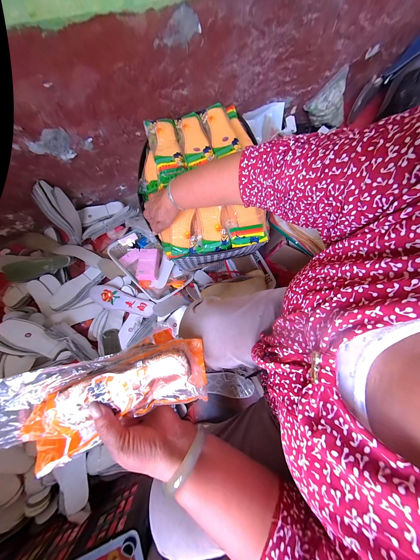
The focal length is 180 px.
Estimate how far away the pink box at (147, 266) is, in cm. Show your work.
Edge pixels: (149, 248), (149, 281)
Real size ≈ 11.7 cm
Size in pixels = 281 - 248 = 33 px
Depth = focal length · real size / size in pixels = 180 · 11.7 / 33 = 63.8 cm
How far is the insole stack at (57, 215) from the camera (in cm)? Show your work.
Edge pixels: (33, 185), (82, 240)
Real size ≈ 27.6 cm
Size in pixels = √((82 - 33)² + (240 - 185)²) = 74 px
Depth = focal length · real size / size in pixels = 180 · 27.6 / 74 = 67.1 cm
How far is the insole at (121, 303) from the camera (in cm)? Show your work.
Edge pixels: (89, 292), (153, 308)
Real size ≈ 24.8 cm
Size in pixels = √((153 - 89)² + (308 - 292)²) = 66 px
Depth = focal length · real size / size in pixels = 180 · 24.8 / 66 = 67.6 cm
